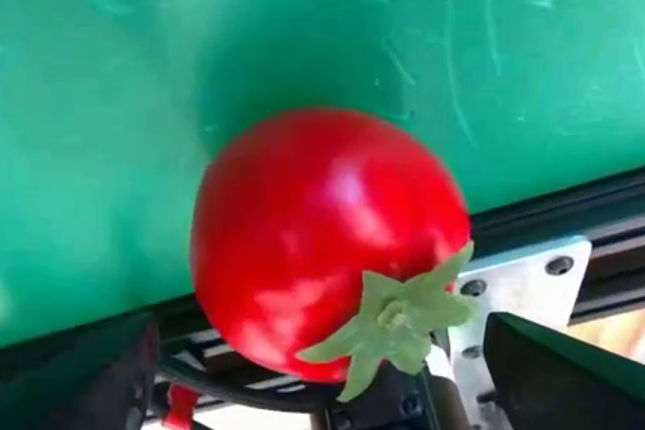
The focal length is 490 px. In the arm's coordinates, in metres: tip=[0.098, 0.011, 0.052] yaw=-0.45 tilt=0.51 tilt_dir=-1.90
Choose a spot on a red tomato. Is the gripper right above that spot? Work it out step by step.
Red tomato: pixel (326, 246)
Where the gripper would land: (308, 150)
Gap right in the image ≈ -0.002 m
Gap up in the image ≈ 0.020 m (measured parallel to the ground, though from here the point appears below the landing spot)
Image right, in the arm's axes = (cos(yaw), sin(yaw)) = (cos(-0.45), sin(-0.45)) = (0.900, -0.435)
Image up, in the arm's axes = (-sin(yaw), cos(yaw)) = (0.435, 0.900)
Move = gap right · image right + gap up · image up = -0.002 · (0.900, -0.435) + 0.020 · (0.435, 0.900) = (0.007, 0.019) m
Target = tip + move = (0.098, 0.011) + (0.007, 0.019) = (0.105, 0.030) m
Distance to move = √(0.007² + 0.019²) = 0.02025 m
Lined up (within 0.02 m)? 0.02025 ≥ 0.02, so no
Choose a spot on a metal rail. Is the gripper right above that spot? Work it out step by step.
Metal rail: pixel (590, 235)
Where the gripper would land: (308, 150)
Gap right in the image ≈ 0.109 m
Gap up in the image ≈ -0.039 m
Image right, in the arm's axes = (cos(yaw), sin(yaw)) = (cos(-0.45), sin(-0.45)) = (0.900, -0.435)
Image up, in the arm's axes = (-sin(yaw), cos(yaw)) = (0.435, 0.900)
Move = gap right · image right + gap up · image up = 0.109 · (0.900, -0.435) + (-0.039) · (0.435, 0.900) = (0.081, -0.083) m
Target = tip + move = (0.098, 0.011) + (0.081, -0.083) = (0.179, -0.072) m
Distance to move = √(0.081² + (-0.083)²) = 0.116 m
Lined up (within 0.02 m)? 0.116 ≥ 0.02, so no
